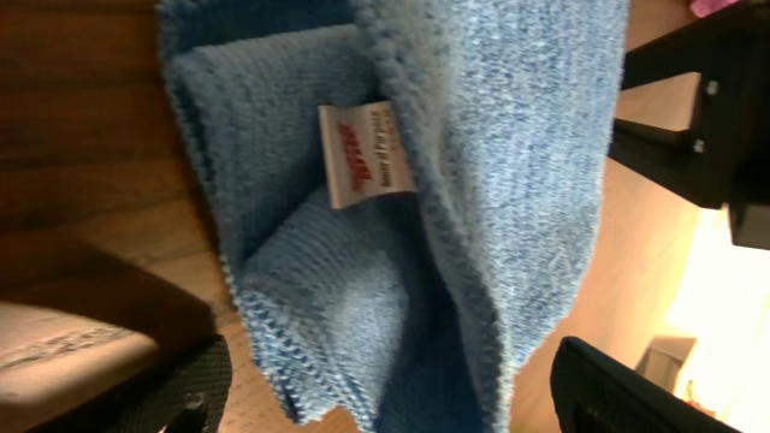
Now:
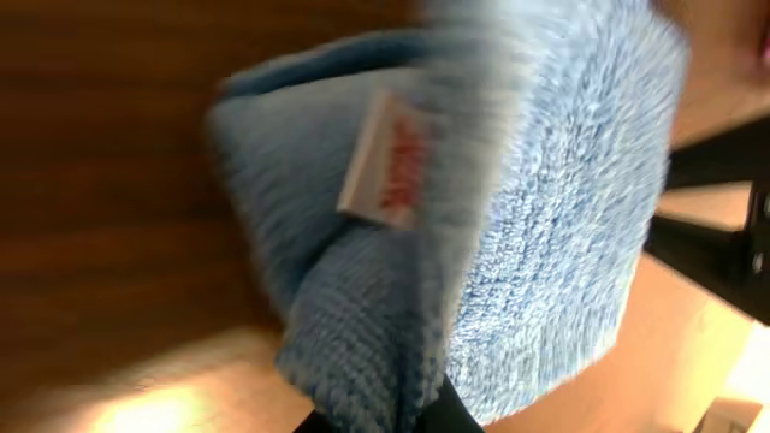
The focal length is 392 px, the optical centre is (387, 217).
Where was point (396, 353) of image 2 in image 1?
moved
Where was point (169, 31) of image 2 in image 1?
out of view
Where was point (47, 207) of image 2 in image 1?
out of view
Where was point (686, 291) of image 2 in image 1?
[630, 234]
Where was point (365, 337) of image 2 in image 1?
moved
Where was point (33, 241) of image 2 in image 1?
out of view
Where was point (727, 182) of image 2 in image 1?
moved
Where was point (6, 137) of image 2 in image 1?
out of view
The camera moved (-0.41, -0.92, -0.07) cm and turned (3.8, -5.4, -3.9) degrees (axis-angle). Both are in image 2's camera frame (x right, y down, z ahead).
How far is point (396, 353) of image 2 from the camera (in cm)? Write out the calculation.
Match in image 1: it moved, so can't triangulate
Depth ≈ 6.9 cm
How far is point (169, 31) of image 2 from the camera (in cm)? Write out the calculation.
Match in image 1: out of view, so can't triangulate
Depth ≈ 7.2 cm
